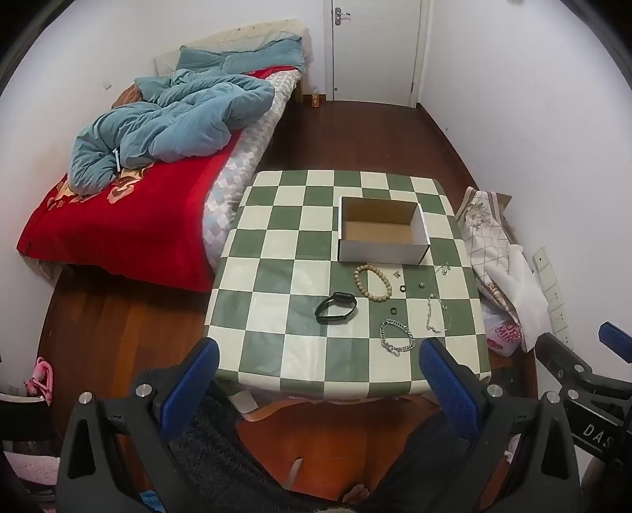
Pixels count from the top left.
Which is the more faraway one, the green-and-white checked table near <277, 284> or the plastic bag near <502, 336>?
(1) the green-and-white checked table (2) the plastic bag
2
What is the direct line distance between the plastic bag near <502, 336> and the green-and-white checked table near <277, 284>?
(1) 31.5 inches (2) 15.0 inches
1
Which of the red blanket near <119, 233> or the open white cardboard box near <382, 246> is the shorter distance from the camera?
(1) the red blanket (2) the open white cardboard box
2
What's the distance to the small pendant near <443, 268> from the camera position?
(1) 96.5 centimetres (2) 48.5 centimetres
2
